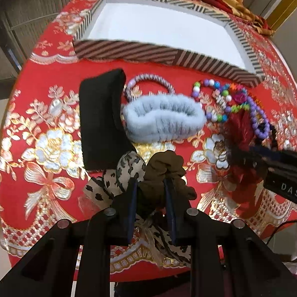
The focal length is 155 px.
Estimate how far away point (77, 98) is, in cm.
17.2
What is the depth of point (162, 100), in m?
0.143
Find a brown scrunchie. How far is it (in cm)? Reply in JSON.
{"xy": [164, 168], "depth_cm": 12.0}
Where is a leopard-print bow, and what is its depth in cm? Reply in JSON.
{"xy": [126, 173], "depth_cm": 11.6}
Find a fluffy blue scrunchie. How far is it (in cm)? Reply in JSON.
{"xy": [164, 118], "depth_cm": 14.0}
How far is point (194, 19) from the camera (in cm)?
27.2
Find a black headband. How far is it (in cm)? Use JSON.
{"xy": [101, 118], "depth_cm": 13.8}
